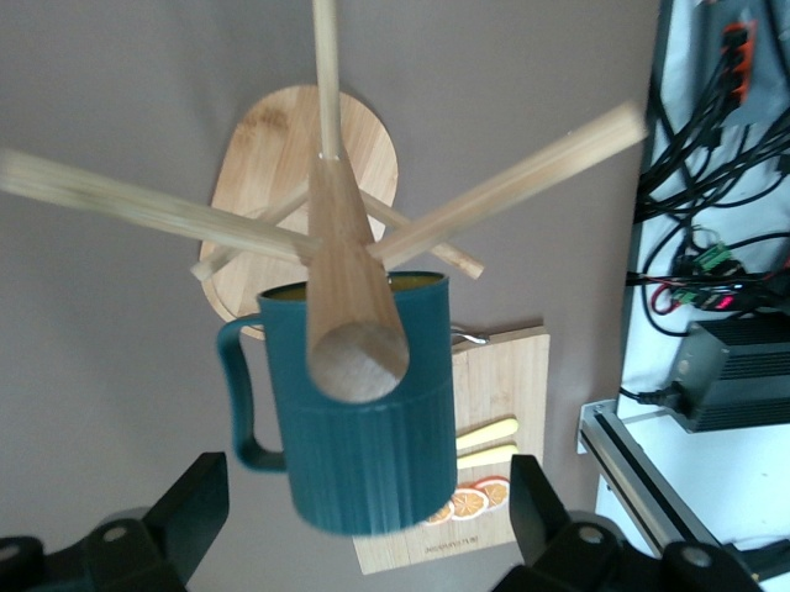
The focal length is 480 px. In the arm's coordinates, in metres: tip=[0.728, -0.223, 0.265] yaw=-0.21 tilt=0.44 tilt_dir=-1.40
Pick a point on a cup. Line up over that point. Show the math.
Cup: pixel (368, 465)
Spot straight below the gripper: (368, 479)
Offset right in the image: about 0.001 m
Offset up in the image: about 0.006 m
Image right, in the arm's axes = (cos(yaw), sin(yaw)) = (cos(-0.21), sin(-0.21)) = (0.978, -0.208)
Image up, in the arm's axes = (-sin(yaw), cos(yaw)) = (0.208, 0.978)
Move = offset right * image right + offset up * image up = 0.001 * (0.978, -0.208) + 0.006 * (0.208, 0.978) = (0.002, 0.006) m
New position = tip + move = (0.728, -0.223) + (0.002, 0.006) = (0.730, -0.217) m
Distance to move = sqrt(0.002^2 + 0.006^2) = 0.006 m
Lined up before moving (within 0.02 m)? 0.006 < 0.02, so yes
